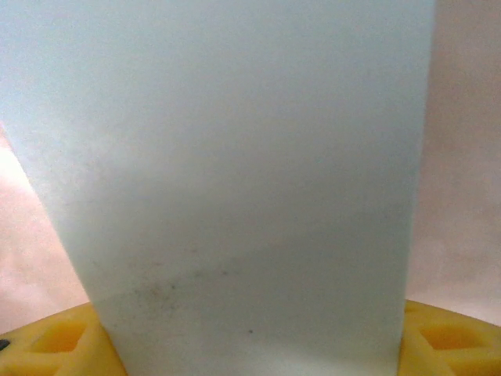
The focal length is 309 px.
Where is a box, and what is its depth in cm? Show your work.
Location: (235, 156)
Opposite edges: (34, 188), (415, 188)
Size in pixels = 415 - 34 = 381 px
Physical size ≈ 6.6 cm
Distance = focal length * physical size / size in pixels = 309 * 6.6 / 381 = 5.4 cm
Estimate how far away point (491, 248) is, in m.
0.09
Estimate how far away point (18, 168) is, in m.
0.09
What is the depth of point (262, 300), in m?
0.06
